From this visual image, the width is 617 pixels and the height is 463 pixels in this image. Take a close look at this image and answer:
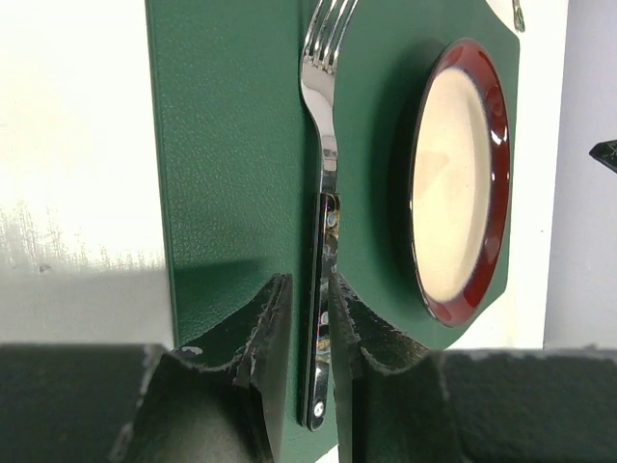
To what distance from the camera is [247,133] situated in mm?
145

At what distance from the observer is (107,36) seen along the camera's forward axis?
10.6 centimetres

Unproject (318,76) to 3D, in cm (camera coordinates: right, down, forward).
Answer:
(0.4, -7.2, 17.1)

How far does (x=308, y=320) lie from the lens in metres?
0.18

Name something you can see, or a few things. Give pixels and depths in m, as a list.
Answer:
- fork (323, 193): 0.173 m

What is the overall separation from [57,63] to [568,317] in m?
0.89

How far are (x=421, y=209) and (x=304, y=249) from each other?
0.11 metres

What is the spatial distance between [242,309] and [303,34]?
4.91 inches

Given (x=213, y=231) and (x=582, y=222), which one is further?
(x=582, y=222)

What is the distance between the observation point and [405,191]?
205 mm

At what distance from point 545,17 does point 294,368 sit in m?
0.61

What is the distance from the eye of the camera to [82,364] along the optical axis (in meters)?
0.03

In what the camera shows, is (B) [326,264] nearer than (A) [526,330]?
Yes

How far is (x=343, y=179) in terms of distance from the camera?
0.636 ft

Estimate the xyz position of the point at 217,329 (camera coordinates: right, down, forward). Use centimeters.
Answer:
(-2.1, 2.2, 8.8)

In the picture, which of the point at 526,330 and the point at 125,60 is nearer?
the point at 125,60

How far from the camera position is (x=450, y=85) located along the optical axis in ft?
0.86

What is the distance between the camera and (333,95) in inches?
7.01
